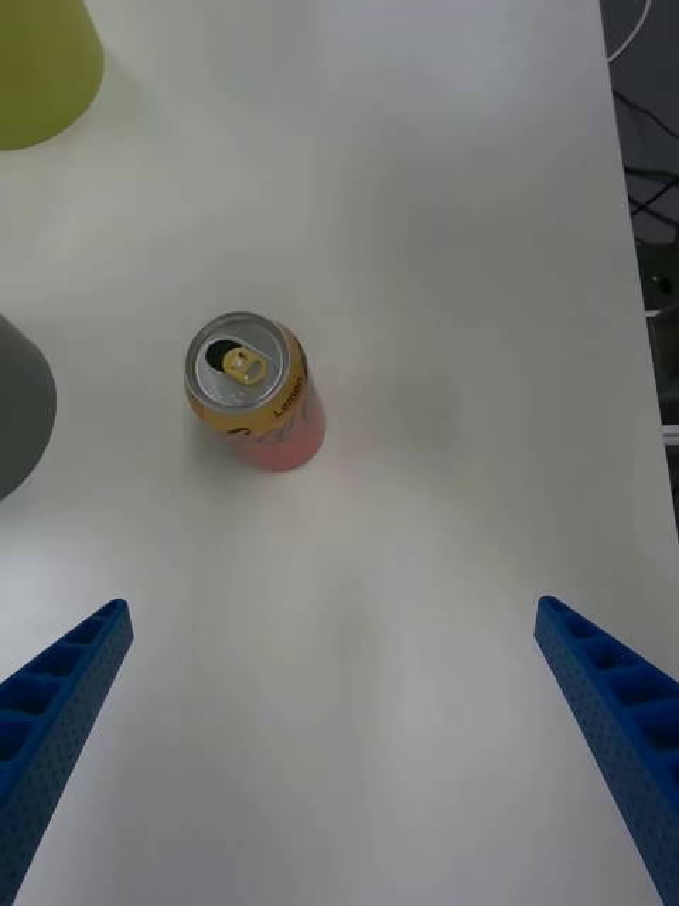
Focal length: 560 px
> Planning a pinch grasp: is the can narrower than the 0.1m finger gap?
Yes
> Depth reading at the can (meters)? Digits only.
0.273
